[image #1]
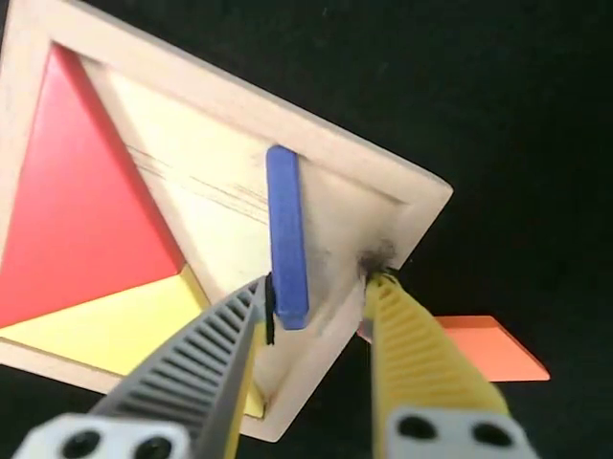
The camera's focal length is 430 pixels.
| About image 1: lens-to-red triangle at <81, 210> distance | 12.6 centimetres. |
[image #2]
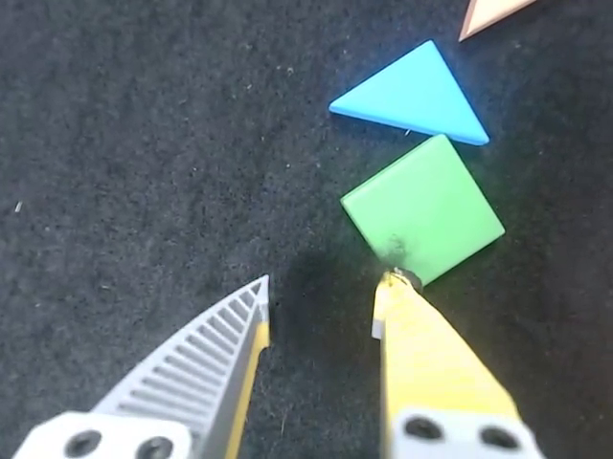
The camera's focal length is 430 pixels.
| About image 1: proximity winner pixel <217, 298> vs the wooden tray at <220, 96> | The wooden tray at <220, 96>. |
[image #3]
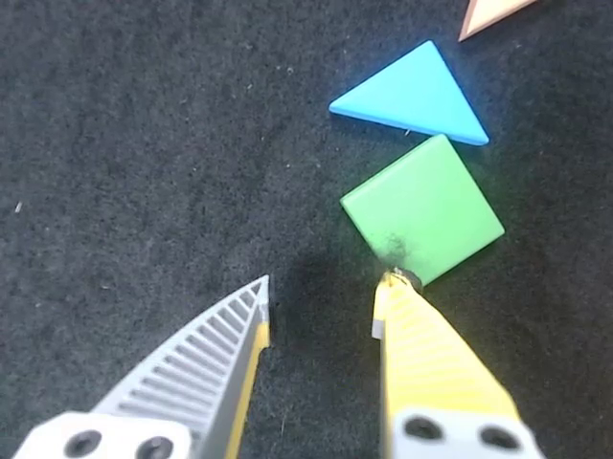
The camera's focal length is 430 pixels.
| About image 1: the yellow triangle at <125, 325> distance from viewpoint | 14.6 centimetres. |
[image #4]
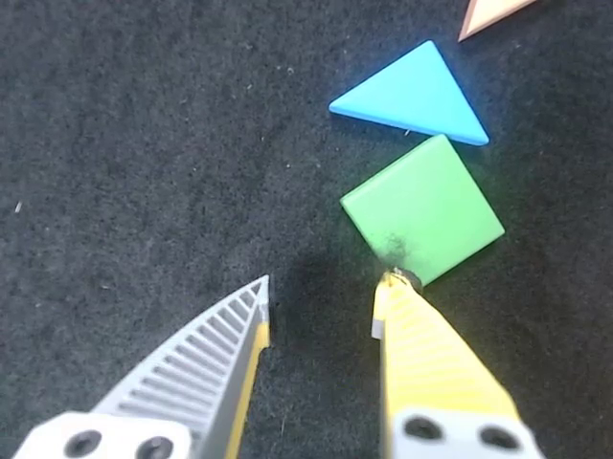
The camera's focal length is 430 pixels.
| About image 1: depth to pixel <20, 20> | 10.3 centimetres. |
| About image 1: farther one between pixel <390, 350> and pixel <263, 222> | Pixel <263, 222>. |
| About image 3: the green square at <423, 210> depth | 12.7 centimetres. |
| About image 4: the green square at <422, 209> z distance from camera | 12.7 centimetres. |
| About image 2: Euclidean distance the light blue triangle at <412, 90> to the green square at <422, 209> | 3.5 centimetres. |
